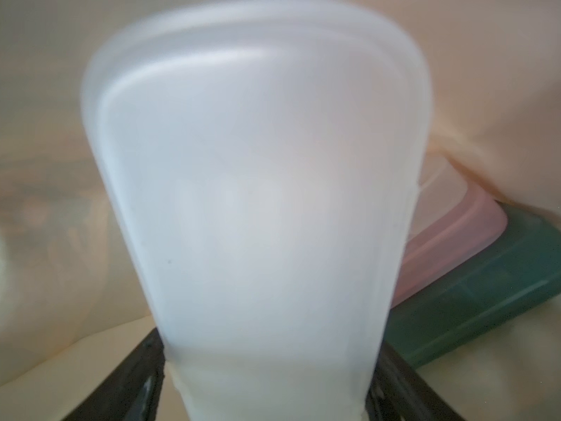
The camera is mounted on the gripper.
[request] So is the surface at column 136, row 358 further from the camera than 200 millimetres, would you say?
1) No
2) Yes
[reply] 1
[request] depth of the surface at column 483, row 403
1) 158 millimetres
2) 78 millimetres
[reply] 1
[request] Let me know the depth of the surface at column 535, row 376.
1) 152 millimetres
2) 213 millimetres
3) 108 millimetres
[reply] 1
